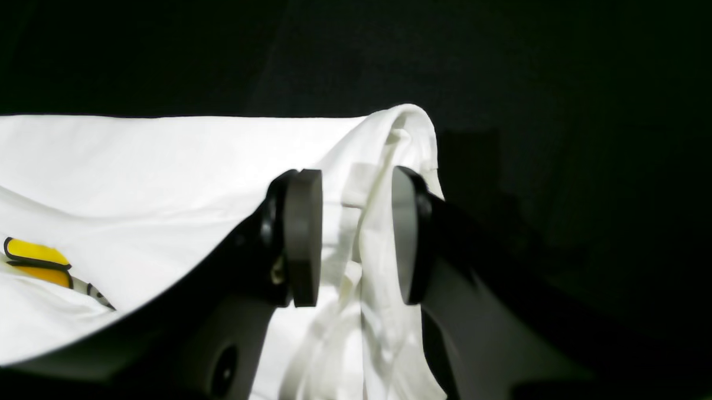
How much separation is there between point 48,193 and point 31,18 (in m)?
0.145

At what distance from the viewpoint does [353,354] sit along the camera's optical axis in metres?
0.201

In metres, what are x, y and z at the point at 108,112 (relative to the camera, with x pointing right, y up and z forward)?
(-0.187, 0.066, 0.241)

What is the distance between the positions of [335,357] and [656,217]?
23.4cm

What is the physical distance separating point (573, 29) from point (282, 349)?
11.77 inches

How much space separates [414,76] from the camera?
23.4cm

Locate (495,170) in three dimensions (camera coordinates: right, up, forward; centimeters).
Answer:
(9.7, 2.1, 22.6)

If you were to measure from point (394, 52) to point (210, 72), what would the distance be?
13.8 cm

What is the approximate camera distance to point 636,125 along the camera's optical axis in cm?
22.6

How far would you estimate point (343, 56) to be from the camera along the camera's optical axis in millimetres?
238

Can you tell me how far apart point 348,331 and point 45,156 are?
0.853 feet

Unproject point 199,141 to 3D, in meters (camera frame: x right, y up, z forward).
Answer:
(-0.115, 0.043, 0.236)

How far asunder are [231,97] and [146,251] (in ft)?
0.400

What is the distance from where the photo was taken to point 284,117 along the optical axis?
235mm

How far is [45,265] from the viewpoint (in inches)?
9.14

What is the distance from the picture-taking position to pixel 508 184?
225mm

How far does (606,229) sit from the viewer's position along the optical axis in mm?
220

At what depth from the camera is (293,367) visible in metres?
0.198
